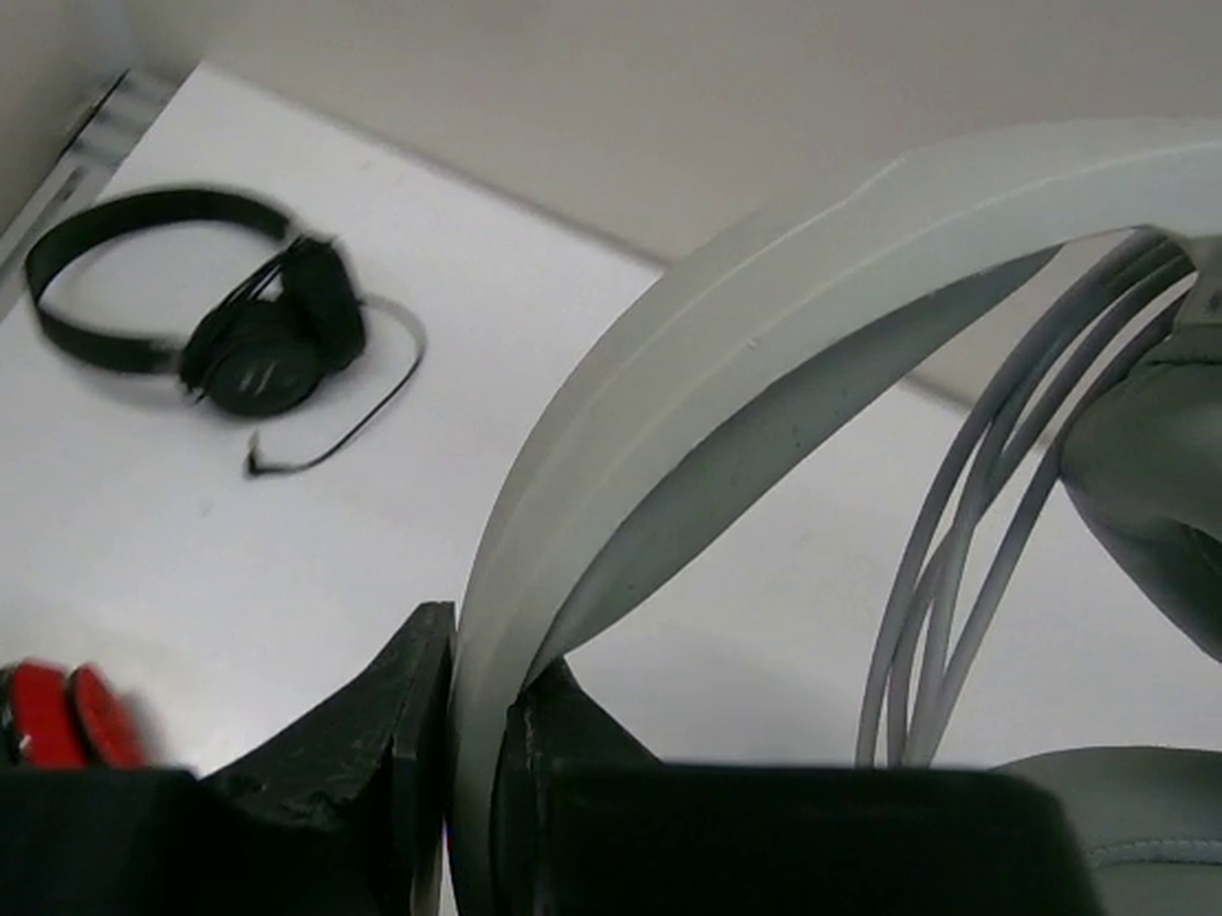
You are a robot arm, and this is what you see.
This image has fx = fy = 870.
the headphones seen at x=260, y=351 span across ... 0.184 m
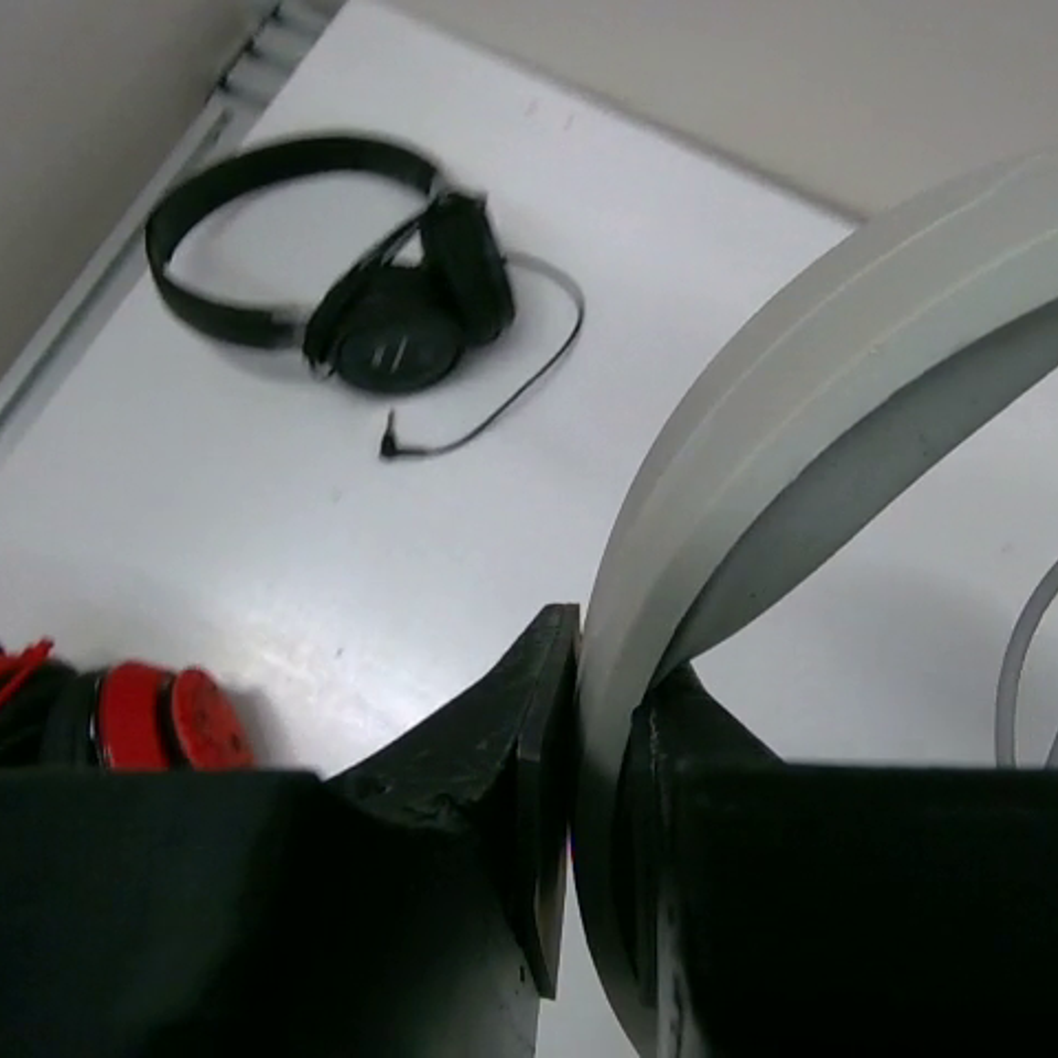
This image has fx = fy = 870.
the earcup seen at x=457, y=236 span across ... 0.032 m
